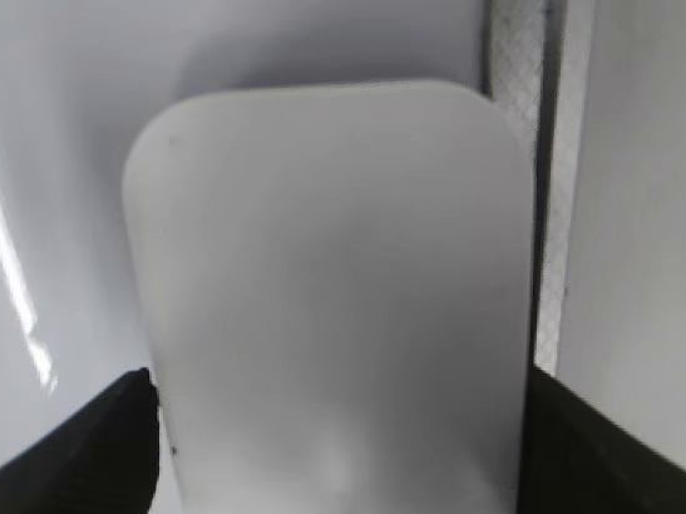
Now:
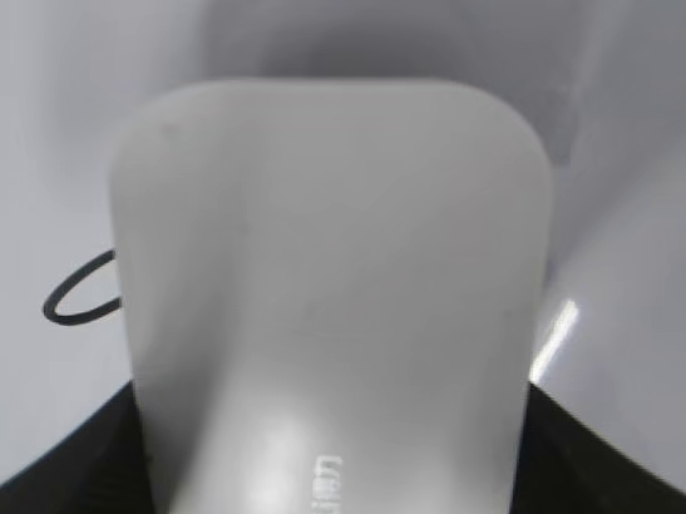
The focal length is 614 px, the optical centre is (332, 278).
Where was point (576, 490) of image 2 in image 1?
on the gripper
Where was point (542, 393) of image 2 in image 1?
on the gripper
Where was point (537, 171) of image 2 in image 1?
moved
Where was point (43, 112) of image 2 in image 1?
out of view
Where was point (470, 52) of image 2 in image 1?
out of view
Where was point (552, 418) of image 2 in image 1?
on the gripper
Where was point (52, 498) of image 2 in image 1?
on the gripper
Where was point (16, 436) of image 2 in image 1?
out of view
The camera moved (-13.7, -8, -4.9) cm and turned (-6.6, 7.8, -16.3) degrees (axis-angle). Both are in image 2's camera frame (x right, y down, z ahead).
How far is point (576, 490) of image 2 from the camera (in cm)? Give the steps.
In image 1: it moves with the camera, so can't triangulate
Depth: about 8.0 cm
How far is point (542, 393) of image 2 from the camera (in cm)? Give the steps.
In image 1: it moves with the camera, so can't triangulate
Depth: about 10.6 cm
